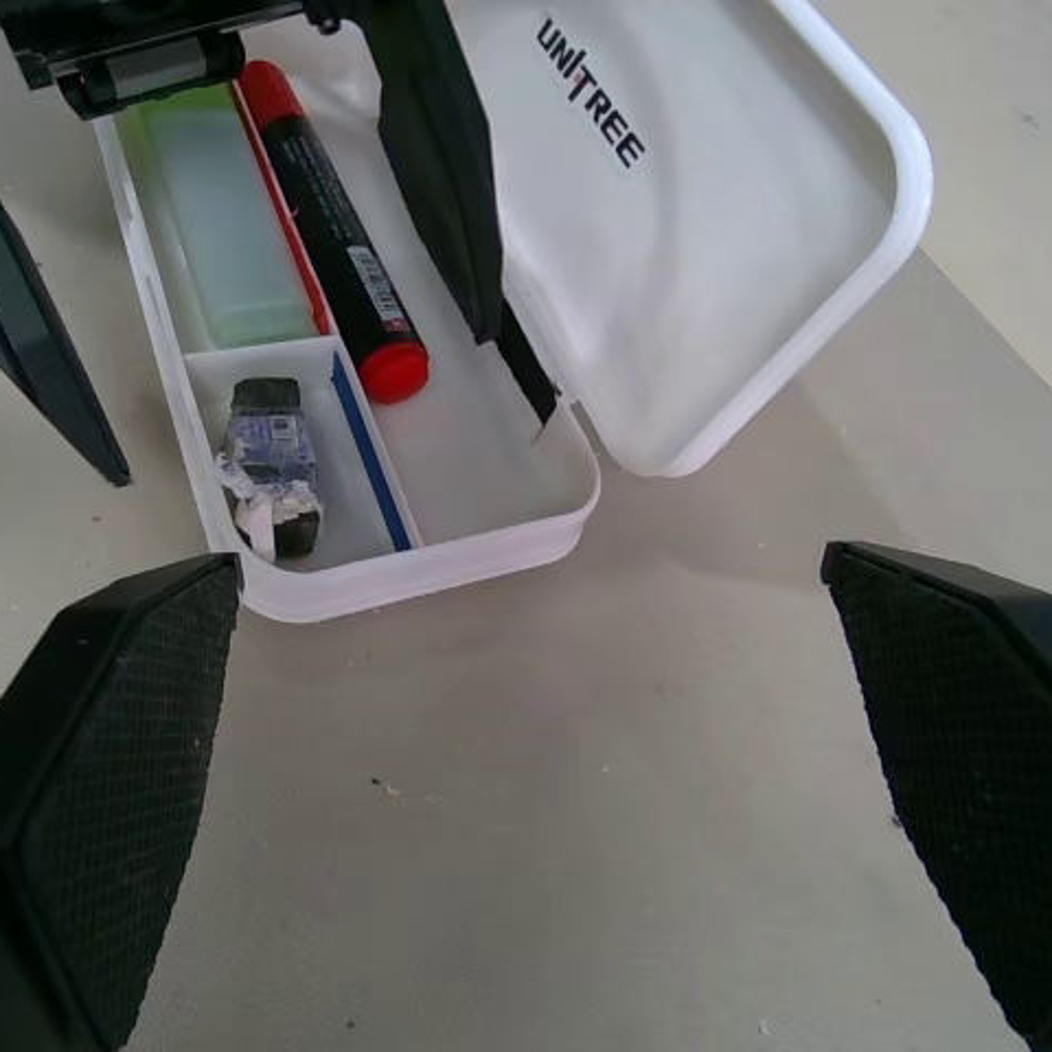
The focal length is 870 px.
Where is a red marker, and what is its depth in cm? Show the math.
Location: (325, 222)
Opposite edges: (302, 243), (359, 219)
Span in pixels = √((359 - 302)² + (243 - 219)²) = 62 px
Actual span ≈ 1.6 cm
Distance from the camera = focal length × actual span / span in pixels = 870 × 1.6 / 62 = 22.5 cm
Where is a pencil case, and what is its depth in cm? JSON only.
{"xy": [435, 474], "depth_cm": 20.6}
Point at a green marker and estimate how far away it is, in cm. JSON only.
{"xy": [226, 222], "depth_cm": 22.1}
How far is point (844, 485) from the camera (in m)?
0.236
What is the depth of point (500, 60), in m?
0.237
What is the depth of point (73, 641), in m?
0.071
